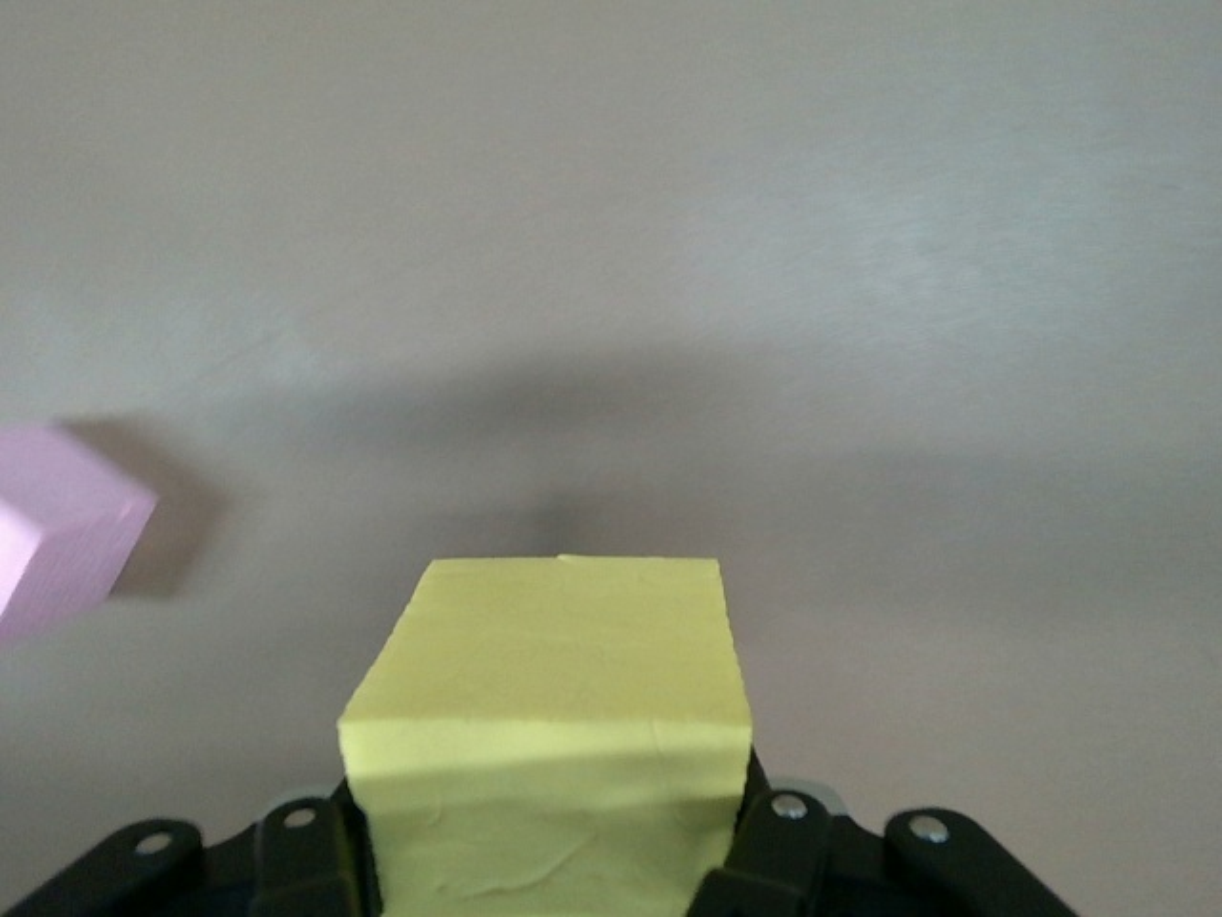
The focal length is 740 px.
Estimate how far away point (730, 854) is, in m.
0.100
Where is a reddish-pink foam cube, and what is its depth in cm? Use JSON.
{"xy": [73, 514], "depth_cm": 28.9}
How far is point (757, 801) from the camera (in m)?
0.115
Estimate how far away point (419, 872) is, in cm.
11.7
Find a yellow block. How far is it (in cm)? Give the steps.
Location: (545, 730)
Endpoints: (340, 736), (749, 736)
Span in the image = 749 - 340 = 409 px
Actual span ≈ 6.2 cm
Depth = focal length · actual span / span in the image = 740 · 6.2 / 409 = 11.2 cm
